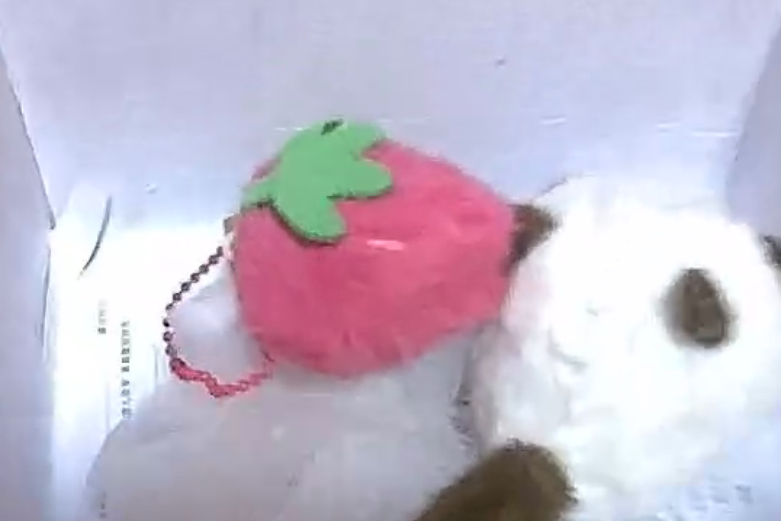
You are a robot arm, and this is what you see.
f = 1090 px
Would a gripper starting at the left edge of the image have more or less risk of hitting the white plush animal than one at the right edge?
=> less
Which way would a fan aimed from the strawberry plush at the white plush animal push the air, left or right as seen by the camera?
=> right
